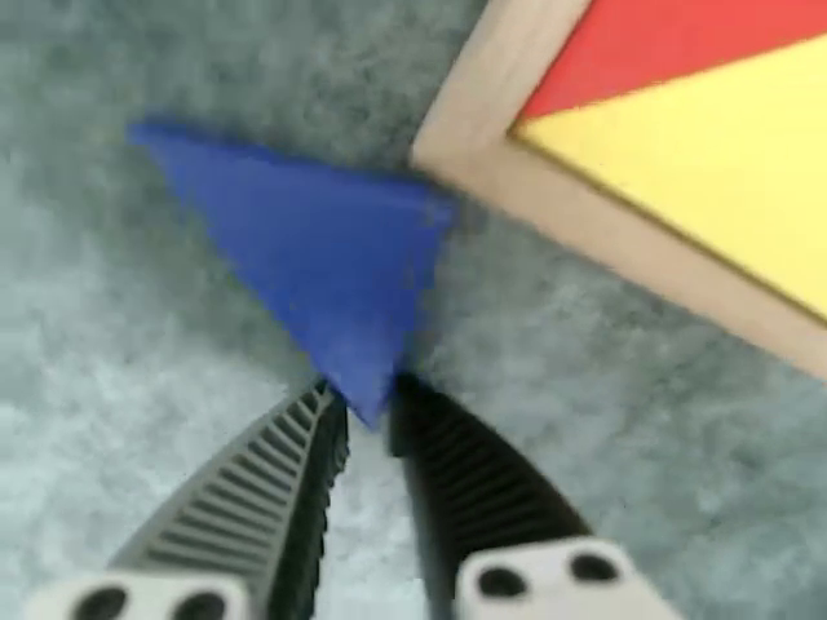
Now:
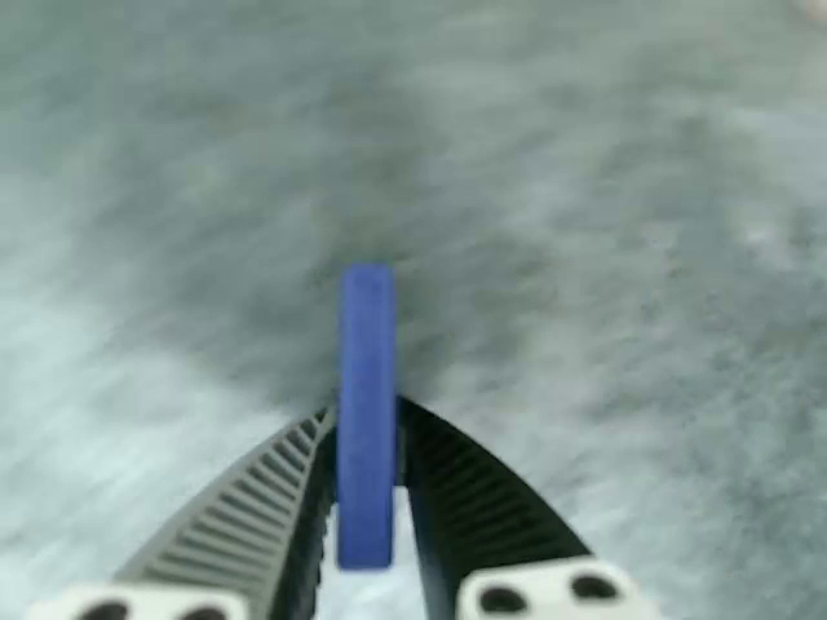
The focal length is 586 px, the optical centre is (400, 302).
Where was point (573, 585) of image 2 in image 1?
on the gripper
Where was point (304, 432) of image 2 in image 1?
on the gripper
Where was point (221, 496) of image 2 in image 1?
on the gripper
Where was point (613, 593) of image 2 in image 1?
on the gripper
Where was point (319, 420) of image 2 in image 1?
on the gripper
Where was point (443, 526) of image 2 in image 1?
on the gripper
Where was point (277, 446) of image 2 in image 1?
on the gripper
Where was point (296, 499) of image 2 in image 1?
on the gripper
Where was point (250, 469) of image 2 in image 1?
on the gripper
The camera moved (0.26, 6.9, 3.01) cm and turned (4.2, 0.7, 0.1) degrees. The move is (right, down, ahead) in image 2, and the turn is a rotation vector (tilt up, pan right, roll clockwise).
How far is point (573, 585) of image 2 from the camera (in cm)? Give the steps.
Match in image 1: it moves with the camera, so can't triangulate
Depth ≈ 7.2 cm
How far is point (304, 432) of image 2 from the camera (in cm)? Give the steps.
Match in image 1: it moves with the camera, so can't triangulate
Depth ≈ 10.6 cm
